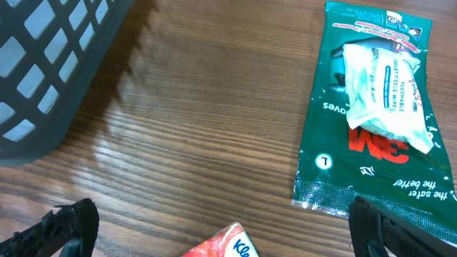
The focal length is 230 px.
forward distance from the gripper tips along the gripper's axis to the red-and-white packet: 0.048 m
sideways offset of the red-and-white packet from fingertips: right 0.002 m
Cam view up-or-down from the tool axis for the red-and-white packet: down
